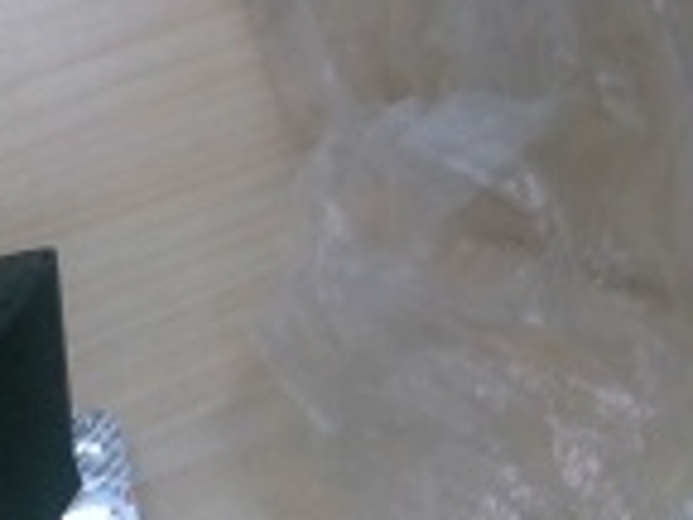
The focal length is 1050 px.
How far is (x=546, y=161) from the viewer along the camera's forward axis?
0.618 feet

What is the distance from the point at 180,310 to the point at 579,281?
0.084 metres

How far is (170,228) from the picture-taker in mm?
233

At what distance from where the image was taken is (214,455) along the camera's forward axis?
203 millimetres

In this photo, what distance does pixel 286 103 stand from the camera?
0.264 m

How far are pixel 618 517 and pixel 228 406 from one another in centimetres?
7.9

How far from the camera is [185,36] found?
0.273 m

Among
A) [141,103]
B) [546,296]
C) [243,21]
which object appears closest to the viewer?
[546,296]

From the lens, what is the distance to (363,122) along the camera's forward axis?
21.8cm

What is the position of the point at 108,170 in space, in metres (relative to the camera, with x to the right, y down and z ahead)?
(-0.055, -0.021, 0.240)

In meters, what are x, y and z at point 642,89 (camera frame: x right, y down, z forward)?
(0.051, -0.029, 0.180)

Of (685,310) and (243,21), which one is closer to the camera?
(685,310)

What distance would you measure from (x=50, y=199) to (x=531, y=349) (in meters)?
0.112

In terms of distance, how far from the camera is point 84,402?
20.4 cm

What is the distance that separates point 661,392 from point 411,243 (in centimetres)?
5.3

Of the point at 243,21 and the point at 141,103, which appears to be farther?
the point at 243,21

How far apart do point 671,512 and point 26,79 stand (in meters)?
0.175

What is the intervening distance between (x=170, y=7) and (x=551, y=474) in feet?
0.545

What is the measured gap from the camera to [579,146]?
7.34 inches

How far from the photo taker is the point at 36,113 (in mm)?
246

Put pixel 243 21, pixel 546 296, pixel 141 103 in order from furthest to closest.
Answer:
pixel 243 21
pixel 141 103
pixel 546 296

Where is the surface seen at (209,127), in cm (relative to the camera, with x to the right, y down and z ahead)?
(-3.4, -3.2, 25.5)
